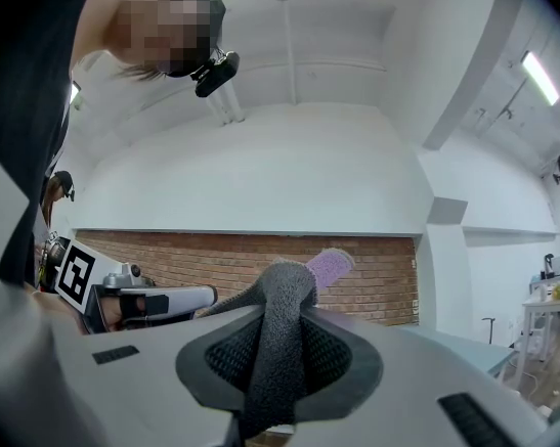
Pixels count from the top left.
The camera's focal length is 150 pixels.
### How much distance separates the camera from the point at [335, 316]? I need it in millimetres.
78mm.

### How much distance separates the camera from the cloth located at [285, 313]? I need it in millimetres.
83mm.

### How much distance separates the camera from the point at [232, 159]? I need it in millimetres.
1422mm.

